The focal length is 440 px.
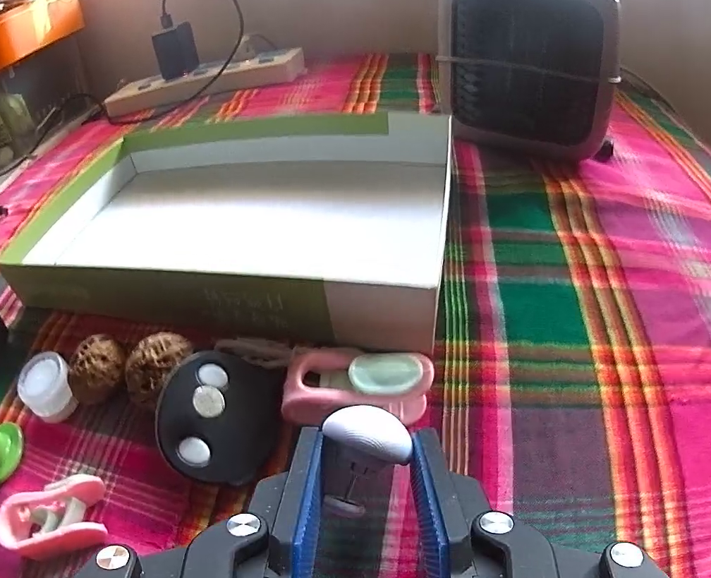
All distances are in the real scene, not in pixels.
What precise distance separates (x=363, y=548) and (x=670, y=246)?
22.1cm

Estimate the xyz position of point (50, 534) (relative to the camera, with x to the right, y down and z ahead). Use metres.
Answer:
(-0.102, 0.077, 0.099)

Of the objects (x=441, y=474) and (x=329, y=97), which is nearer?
(x=441, y=474)

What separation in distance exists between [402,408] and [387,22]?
51.5 centimetres

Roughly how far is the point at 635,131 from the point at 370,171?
0.861 feet

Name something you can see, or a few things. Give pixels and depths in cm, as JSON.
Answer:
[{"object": "black round disc", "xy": [207, 416], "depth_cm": 12.8}, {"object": "pink clip", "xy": [360, 385], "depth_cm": 12.9}]

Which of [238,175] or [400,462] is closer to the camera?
[400,462]

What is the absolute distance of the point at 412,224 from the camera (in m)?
0.217

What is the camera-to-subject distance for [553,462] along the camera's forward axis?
0.407ft

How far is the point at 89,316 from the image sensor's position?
196mm

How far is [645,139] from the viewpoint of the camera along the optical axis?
30.5 centimetres

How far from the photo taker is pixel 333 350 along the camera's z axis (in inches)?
6.17

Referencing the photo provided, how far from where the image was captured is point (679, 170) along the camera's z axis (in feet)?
0.870

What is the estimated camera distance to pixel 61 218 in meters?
0.235

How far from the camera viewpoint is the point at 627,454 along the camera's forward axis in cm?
12.1

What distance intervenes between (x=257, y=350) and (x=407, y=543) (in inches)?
3.29

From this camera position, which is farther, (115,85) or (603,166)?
(115,85)

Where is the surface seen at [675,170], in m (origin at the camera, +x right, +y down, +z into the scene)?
(0.248, -0.100, 0.264)
